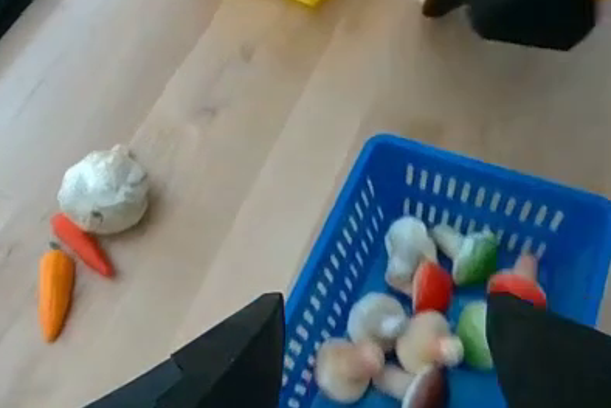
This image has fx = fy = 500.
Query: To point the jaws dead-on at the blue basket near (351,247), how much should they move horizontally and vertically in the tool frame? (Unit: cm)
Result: The sideways and vertical offset from the gripper's axis to the blue basket near (351,247) is 0.5 centimetres to the left and 3.1 centimetres down.
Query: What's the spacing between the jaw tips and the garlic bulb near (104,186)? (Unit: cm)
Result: The gap from the gripper tips to the garlic bulb near (104,186) is around 21.2 centimetres.
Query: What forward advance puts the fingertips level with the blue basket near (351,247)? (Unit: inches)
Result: Measured along the approach axis, the fingertips are short of the blue basket near (351,247) by 5.0 inches.
